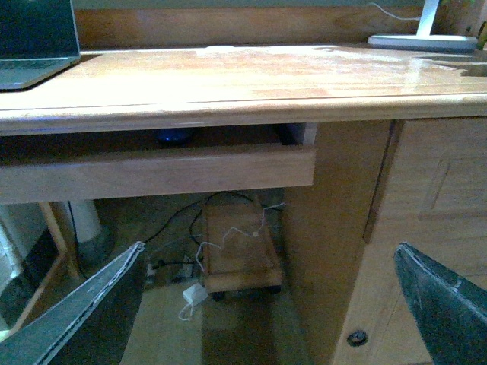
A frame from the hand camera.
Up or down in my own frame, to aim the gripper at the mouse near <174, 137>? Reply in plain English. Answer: For pointing at the mouse near <174, 137>, the required vertical shift in the gripper frame is down.
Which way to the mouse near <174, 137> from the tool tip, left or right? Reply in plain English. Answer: For alignment with the mouse near <174, 137>, the direction of travel is left.
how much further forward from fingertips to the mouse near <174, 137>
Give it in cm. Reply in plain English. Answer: To be level with the mouse near <174, 137>, the gripper must still advance 25.5 centimetres.
